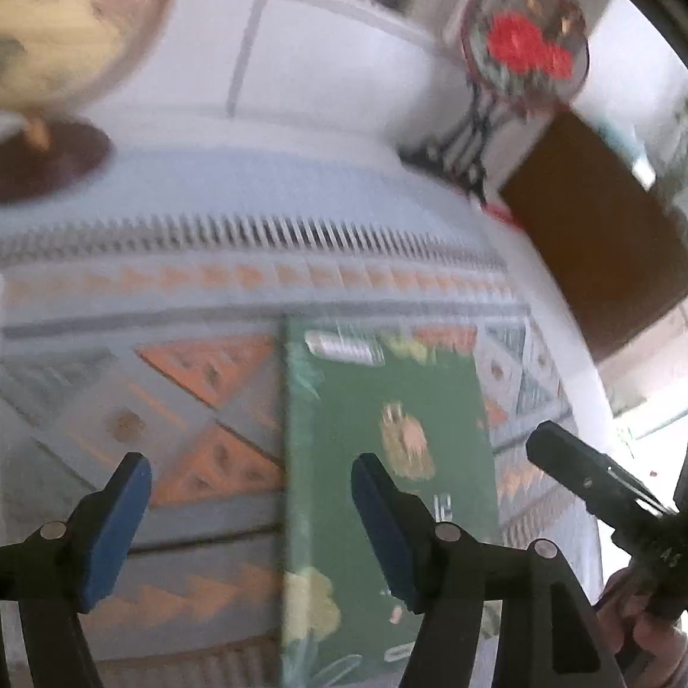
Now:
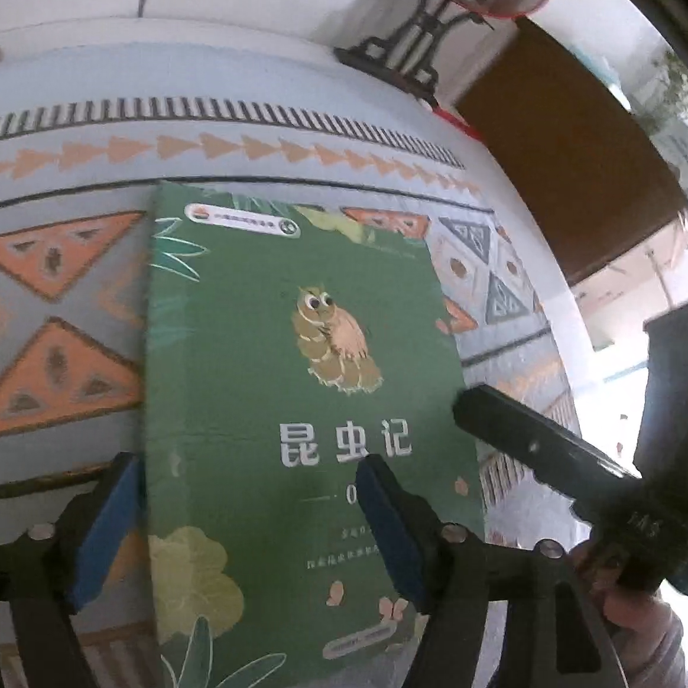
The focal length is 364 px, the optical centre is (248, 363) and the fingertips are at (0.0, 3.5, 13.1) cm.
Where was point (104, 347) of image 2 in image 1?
[257, 447]
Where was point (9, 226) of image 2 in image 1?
[166, 336]
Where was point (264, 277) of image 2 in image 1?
[361, 395]
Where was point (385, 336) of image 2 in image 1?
[440, 435]
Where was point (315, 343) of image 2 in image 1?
[393, 443]
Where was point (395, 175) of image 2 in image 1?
[452, 290]
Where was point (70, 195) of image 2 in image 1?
[215, 318]
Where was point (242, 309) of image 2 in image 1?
[348, 421]
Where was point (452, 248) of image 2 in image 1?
[493, 355]
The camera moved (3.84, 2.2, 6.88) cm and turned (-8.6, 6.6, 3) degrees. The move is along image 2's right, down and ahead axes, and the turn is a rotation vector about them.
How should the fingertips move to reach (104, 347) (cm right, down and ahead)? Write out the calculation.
Same point in image 1: (257, 447)
Lens distortion: small
With the camera's turn undone = (257, 447) rotated by (8.6, -6.6, -3) degrees = (218, 392)
Disparity in x = 218 − 104 = 114 px
Pixels from centre = 218 − 248 = -30 px
Depth = (focal length × move right − pixels from centre × move ahead) / disparity = (364 × 3.84 − (-30) × 6.88) / 114 = (1397.76 − (-206.4)) / 114 = 1604.16 / 114 = 14.1 cm
Right of the camera ≈ -5.9 cm
Down from the camera ≈ -0.7 cm
Offset = (right, down, depth) − fingertips = (-5.9, -0.7, 14.1) − (0.0, 3.5, 13.1) = (-5.9, -4.2, 1.0) cm
Between the fingers? no
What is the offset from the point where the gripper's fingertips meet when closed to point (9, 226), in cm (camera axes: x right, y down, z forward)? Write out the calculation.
Same point in image 1: (166, 336)
Lens distortion: too large to triangulate
Depth ≈ 13.3 cm
Right of the camera ≈ -11.0 cm
Down from the camera ≈ -6.4 cm
Offset = (right, down, depth) − fingertips = (-11.0, -6.4, 13.3) − (0.0, 3.5, 13.1) = (-11.0, -9.9, 0.2) cm
Between the fingers? no
